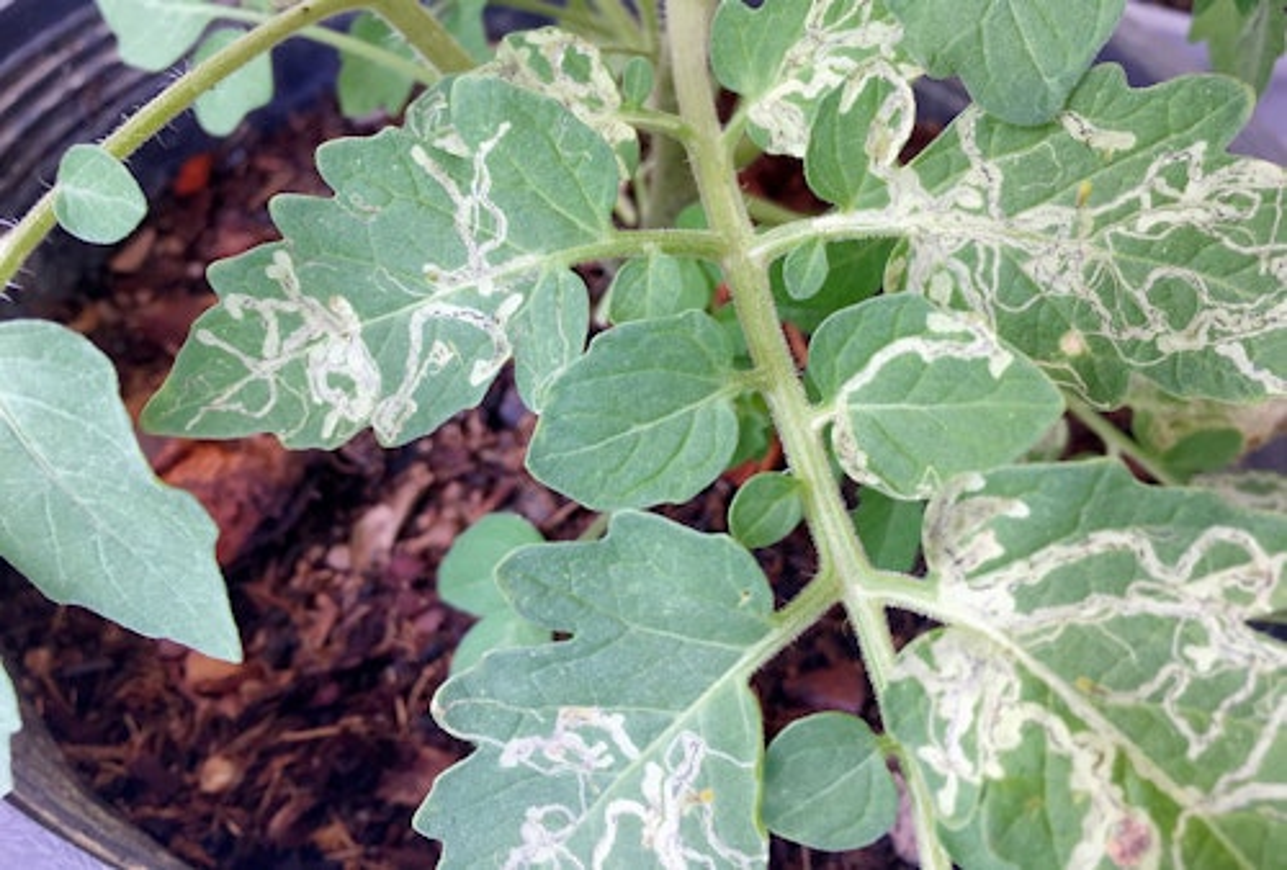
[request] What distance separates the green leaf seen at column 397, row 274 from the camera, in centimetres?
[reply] Approximately 25.7cm.
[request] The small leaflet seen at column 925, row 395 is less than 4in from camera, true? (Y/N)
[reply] N.
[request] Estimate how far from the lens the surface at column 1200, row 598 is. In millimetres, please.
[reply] Approximately 221mm.
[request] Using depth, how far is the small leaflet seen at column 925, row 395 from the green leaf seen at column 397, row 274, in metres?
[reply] Approximately 0.068m.
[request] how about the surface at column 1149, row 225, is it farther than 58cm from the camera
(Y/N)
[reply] N.
